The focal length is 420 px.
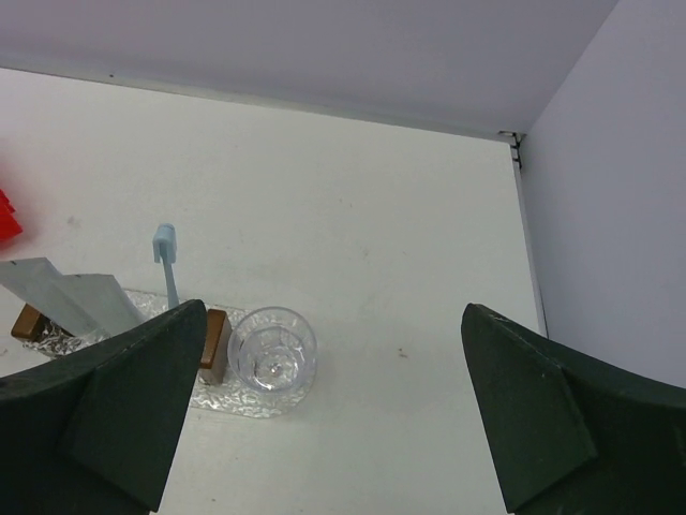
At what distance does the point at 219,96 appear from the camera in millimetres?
689

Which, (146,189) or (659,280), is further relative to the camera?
(146,189)

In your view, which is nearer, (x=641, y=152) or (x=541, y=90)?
(x=641, y=152)

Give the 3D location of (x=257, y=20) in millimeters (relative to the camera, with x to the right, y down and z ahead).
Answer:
(-119, -337, 601)

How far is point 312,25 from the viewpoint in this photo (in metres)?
0.599

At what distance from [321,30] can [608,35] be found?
1.253 ft

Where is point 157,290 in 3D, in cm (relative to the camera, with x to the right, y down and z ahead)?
(-22.3, 4.2, 51.0)

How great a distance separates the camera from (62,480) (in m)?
0.073

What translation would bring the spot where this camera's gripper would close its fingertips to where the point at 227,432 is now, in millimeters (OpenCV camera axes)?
(-116, 168, 293)

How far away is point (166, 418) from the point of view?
0.375 feet

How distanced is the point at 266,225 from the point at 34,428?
514mm

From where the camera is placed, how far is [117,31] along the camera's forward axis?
63.5 centimetres

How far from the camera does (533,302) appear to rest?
561mm

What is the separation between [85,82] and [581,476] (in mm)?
802

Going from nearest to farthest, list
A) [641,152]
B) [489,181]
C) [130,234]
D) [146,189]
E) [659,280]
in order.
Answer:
1. [659,280]
2. [641,152]
3. [130,234]
4. [146,189]
5. [489,181]

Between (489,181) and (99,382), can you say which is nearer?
(99,382)

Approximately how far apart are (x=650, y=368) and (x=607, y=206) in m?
0.194

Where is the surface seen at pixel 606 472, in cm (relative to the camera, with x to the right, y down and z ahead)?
(4.4, 3.6, 6.9)

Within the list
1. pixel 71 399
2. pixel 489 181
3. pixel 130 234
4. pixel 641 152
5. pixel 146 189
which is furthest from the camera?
pixel 489 181

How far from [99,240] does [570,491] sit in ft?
1.892

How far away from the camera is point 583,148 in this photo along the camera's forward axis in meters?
0.561

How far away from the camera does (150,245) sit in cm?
53.8

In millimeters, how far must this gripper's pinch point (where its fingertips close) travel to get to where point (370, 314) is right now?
383

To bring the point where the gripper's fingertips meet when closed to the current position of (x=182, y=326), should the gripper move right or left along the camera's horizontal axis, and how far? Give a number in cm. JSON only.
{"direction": "left", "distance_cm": 4.4}

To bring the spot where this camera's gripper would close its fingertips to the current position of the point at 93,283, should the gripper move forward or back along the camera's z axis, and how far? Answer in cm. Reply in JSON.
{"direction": "forward", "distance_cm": 18.5}

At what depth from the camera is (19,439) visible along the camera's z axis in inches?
2.46

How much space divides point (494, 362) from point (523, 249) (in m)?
0.533
